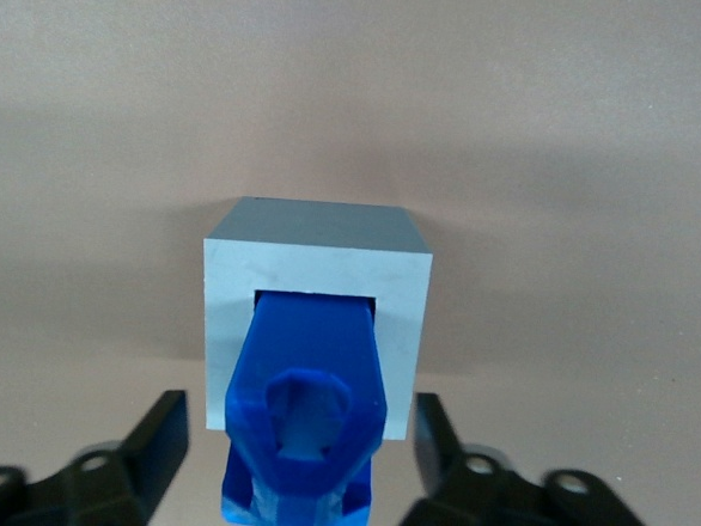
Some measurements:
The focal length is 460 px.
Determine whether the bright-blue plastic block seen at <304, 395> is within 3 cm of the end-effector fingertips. Yes
